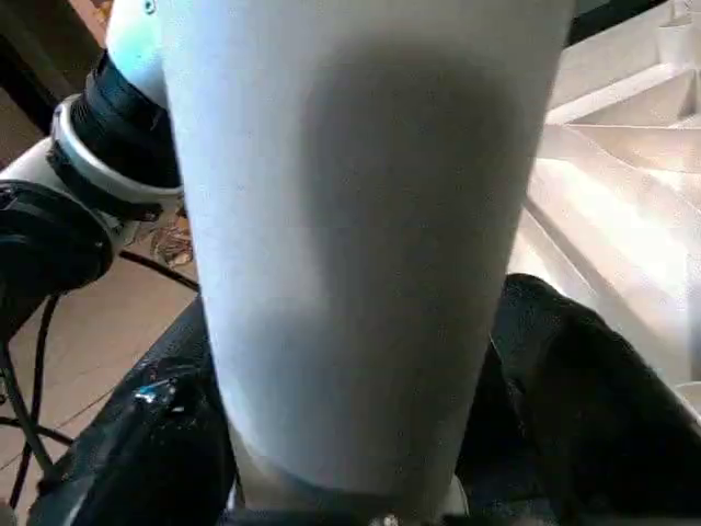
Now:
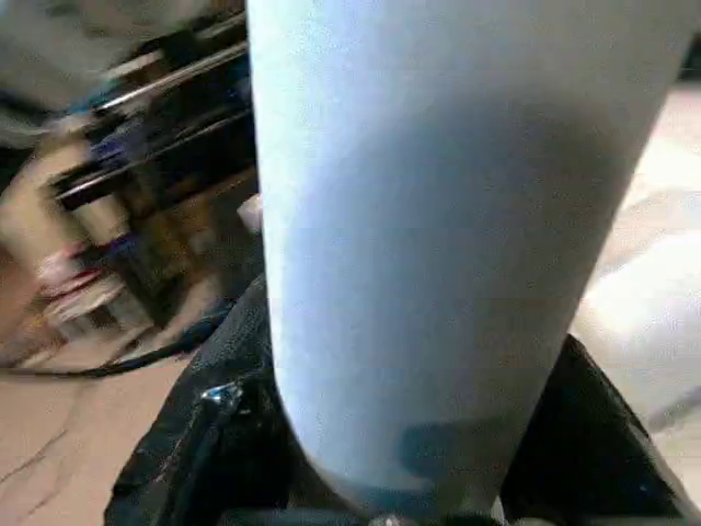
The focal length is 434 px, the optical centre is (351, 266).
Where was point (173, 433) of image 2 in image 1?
on the gripper
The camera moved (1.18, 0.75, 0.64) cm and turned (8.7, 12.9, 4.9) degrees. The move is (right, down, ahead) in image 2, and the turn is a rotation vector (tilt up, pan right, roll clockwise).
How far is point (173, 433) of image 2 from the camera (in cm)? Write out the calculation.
In image 1: it moves with the camera, so can't triangulate
Estimated depth ~ 6.0 cm
